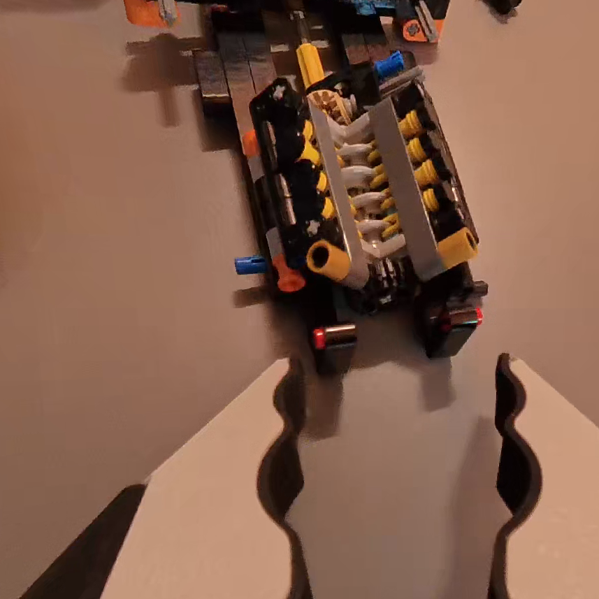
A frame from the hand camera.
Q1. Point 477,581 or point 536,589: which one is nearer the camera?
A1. point 536,589

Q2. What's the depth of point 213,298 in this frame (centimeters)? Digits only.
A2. 17.3

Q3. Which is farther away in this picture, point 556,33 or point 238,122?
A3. point 556,33

